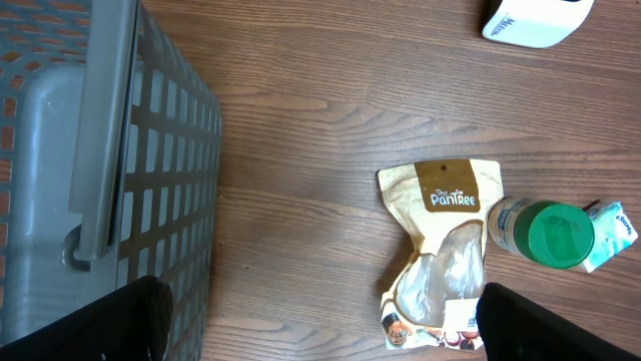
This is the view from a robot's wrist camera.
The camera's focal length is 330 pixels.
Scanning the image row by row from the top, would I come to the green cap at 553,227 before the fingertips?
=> Yes.
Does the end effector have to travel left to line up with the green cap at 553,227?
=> No.
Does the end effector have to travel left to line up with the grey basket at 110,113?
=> Yes.
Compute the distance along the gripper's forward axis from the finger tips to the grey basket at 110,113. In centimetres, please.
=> 6.0 centimetres.
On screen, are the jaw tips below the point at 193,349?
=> No.
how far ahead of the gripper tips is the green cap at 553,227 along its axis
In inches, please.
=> 7.8 inches.
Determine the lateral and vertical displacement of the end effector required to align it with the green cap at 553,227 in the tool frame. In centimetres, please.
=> Right 23.0 centimetres / down 11.0 centimetres.
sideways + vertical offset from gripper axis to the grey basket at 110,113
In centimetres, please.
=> Left 8.6 centimetres / up 3.9 centimetres.
